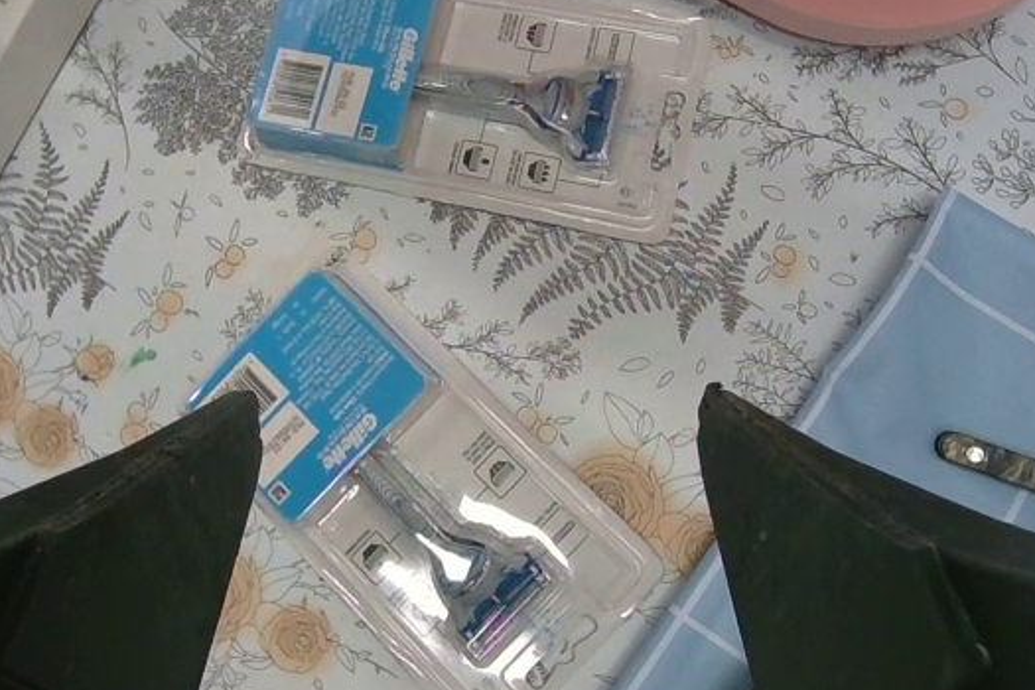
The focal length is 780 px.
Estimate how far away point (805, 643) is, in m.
0.100
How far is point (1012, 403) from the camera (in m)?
0.291
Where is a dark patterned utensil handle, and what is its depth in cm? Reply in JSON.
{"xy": [965, 450], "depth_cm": 28.8}
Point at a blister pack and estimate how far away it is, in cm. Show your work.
Location: (460, 539)
Edges: (247, 337), (581, 662)
Apparent span = √((581 − 247)² + (662 − 337)²) = 466 px
Actual span ≈ 18.7 cm
Depth = focal length × actual span ÷ apparent span = 780 × 18.7 ÷ 466 = 31.3 cm
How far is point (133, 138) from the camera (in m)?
0.365
